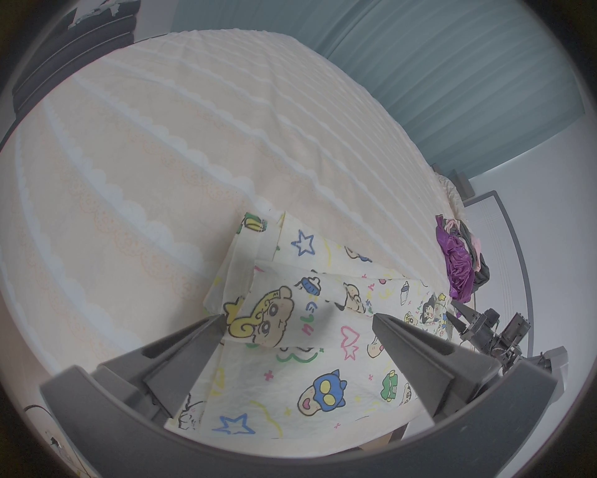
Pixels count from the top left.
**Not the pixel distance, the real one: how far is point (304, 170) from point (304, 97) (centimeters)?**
23.1

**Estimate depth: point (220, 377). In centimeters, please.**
7.9

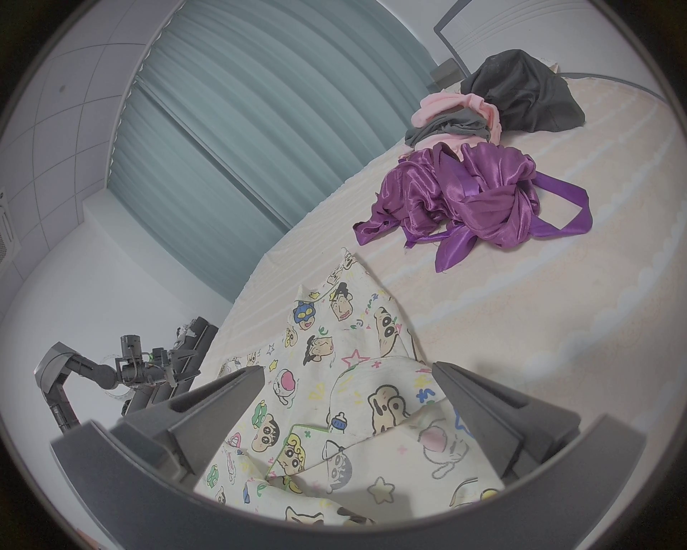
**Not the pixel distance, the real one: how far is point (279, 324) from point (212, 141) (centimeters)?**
172.6

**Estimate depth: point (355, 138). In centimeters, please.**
114.5

